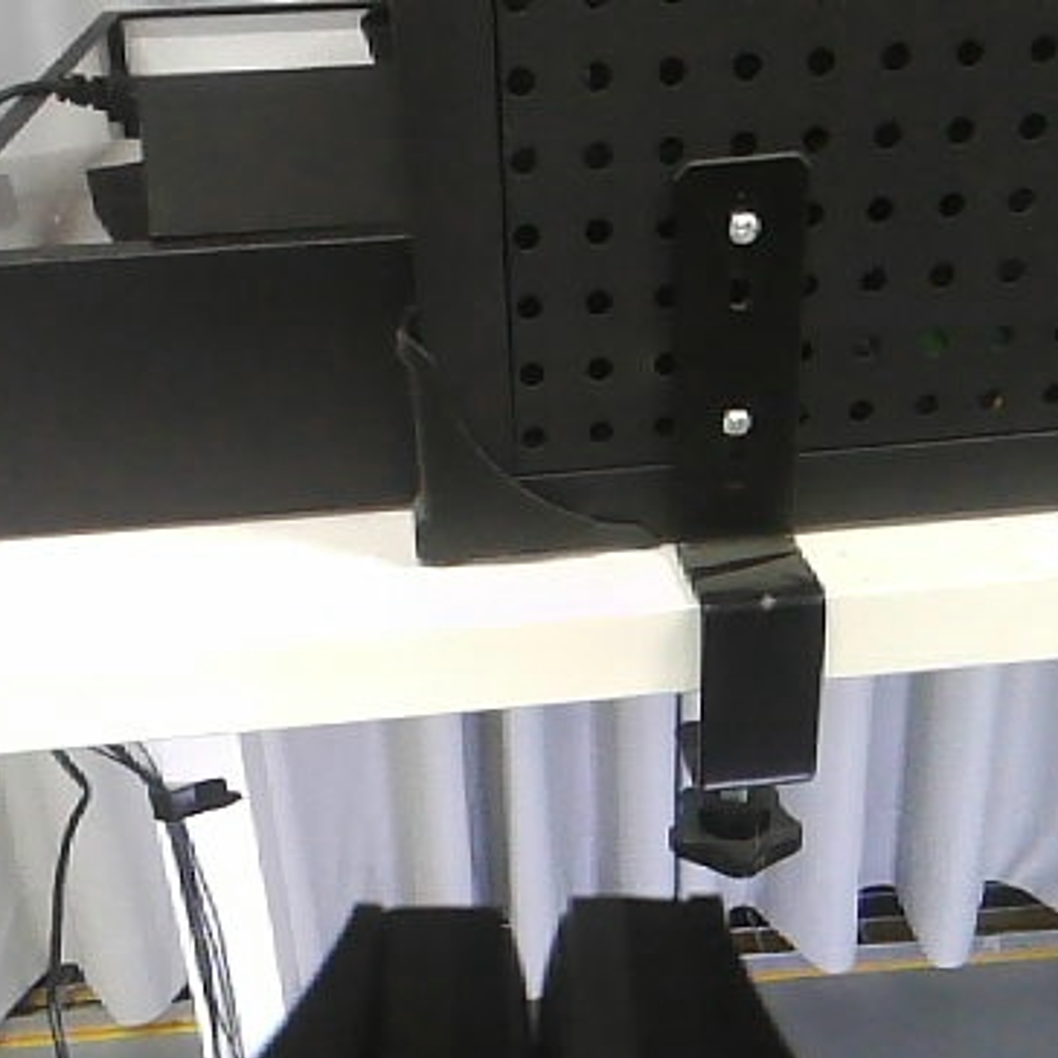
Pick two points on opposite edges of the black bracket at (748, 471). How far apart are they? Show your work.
Real span ≈ 18.2 cm
Opposite edges: (748, 158), (748, 873)
Span in the image = 873 - 158 = 715 px
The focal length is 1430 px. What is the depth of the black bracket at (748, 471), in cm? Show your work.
Depth = focal length * real span / span in the image = 1430 * 18.2 / 715 = 36.4 cm
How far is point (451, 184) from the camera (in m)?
0.313
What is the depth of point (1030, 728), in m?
1.339
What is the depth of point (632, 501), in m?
0.355
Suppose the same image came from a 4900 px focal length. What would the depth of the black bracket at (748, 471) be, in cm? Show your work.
Depth = focal length * real span / span in the image = 4900 * 18.2 / 715 = 124.7 cm
